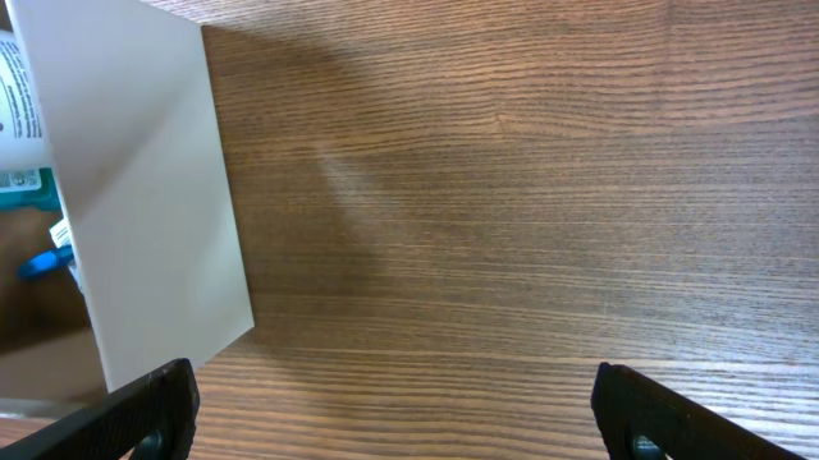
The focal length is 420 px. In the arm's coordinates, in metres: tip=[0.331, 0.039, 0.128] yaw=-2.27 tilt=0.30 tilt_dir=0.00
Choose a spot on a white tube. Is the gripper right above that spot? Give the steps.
White tube: at (23, 153)
Spot straight below the gripper: (456, 243)
Gap right in the picture ≈ -0.161 m
Gap up in the picture ≈ 0.049 m
Picture right, in the arm's axes = (cos(yaw), sin(yaw)) = (cos(-2.27), sin(-2.27)) = (-0.644, -0.765)
Picture up, in the arm's axes = (-sin(yaw), cos(yaw)) = (0.765, -0.644)
Move = gap right × picture right + gap up × picture up = -0.161 × (-0.644, -0.765) + 0.049 × (0.765, -0.644) = (0.141, 0.092) m
Goal = tip + move = (0.331, 0.039) + (0.141, 0.092) = (0.472, 0.131) m
Length of the move = √(0.141² + 0.092²) = 0.168 m
Lined up (within 0.02 m)? 0.168 ≥ 0.02, so no
